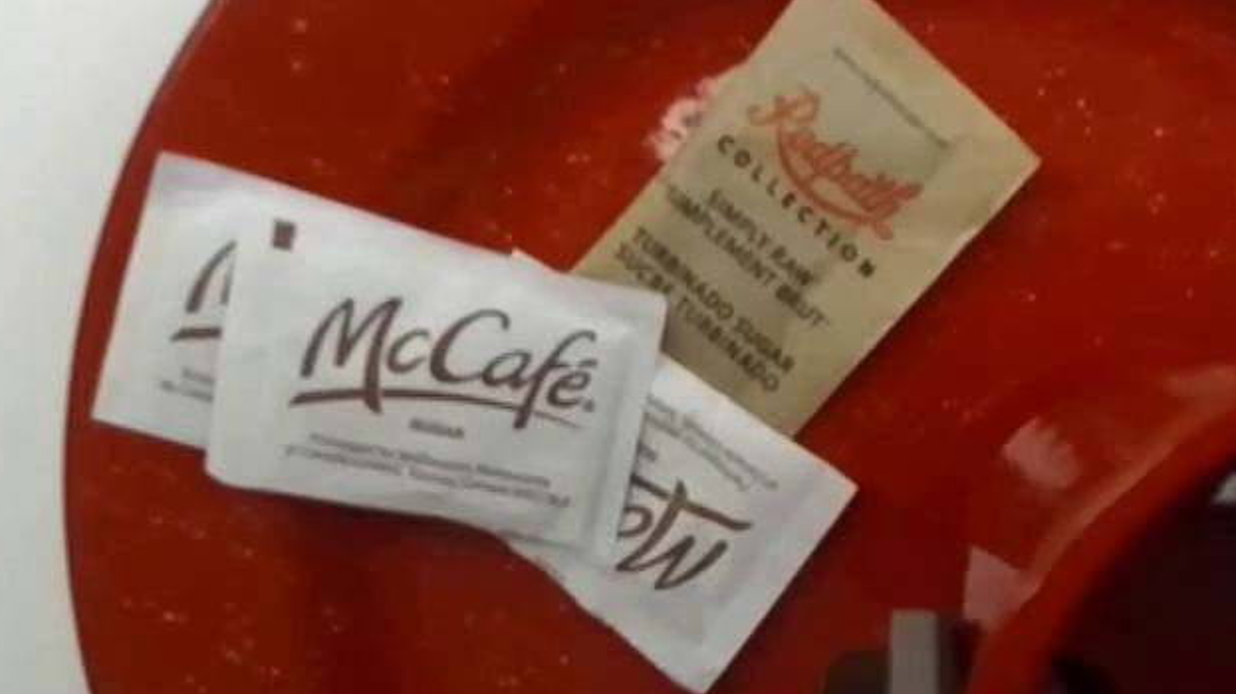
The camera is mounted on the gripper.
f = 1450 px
**In the real world, how wide is the brown packet? Say it as you would aloud.**
Two inches

**What is the depth value of the brown packet? Say it as you would aloud.**
Nine inches

